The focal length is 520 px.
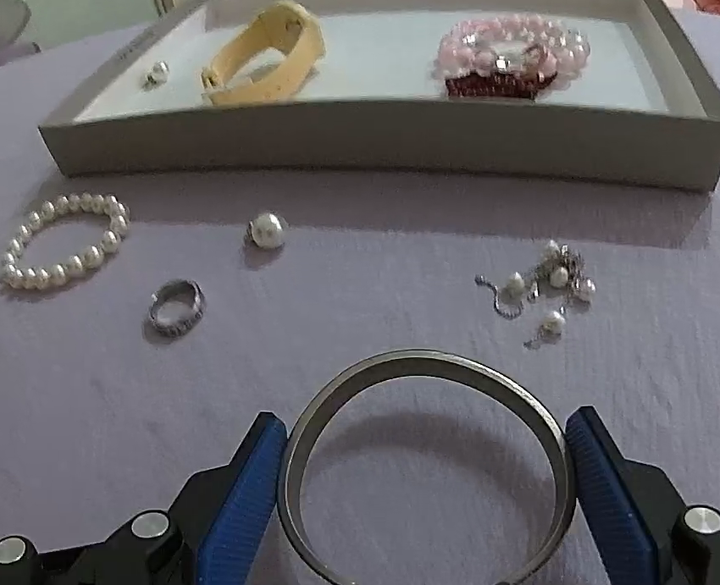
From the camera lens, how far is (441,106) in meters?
0.174

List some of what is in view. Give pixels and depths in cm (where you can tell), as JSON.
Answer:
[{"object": "grey tray", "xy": [396, 150], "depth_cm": 19.5}, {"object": "open steel cuff bracelet", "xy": [429, 367]}]

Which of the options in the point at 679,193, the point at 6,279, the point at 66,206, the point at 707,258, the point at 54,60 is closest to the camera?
the point at 707,258

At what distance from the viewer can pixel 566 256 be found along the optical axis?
0.511 ft

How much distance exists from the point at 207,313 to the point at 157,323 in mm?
19

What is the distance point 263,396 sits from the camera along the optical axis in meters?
0.149

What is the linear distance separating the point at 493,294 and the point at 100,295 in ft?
0.487

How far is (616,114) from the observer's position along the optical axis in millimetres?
156

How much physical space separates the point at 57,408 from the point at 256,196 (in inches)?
4.49

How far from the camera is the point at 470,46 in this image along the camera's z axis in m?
0.249

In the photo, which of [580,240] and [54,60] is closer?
[580,240]

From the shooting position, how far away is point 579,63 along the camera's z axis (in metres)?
0.235

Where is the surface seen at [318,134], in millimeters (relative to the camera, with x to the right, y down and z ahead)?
(-17, -61, 197)

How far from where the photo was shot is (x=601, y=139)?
16.6 centimetres

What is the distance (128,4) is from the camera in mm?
1213

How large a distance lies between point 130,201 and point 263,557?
175 mm

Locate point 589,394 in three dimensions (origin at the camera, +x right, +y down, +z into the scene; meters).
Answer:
(0.062, 0.028, 0.131)

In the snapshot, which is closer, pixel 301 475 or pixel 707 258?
pixel 301 475
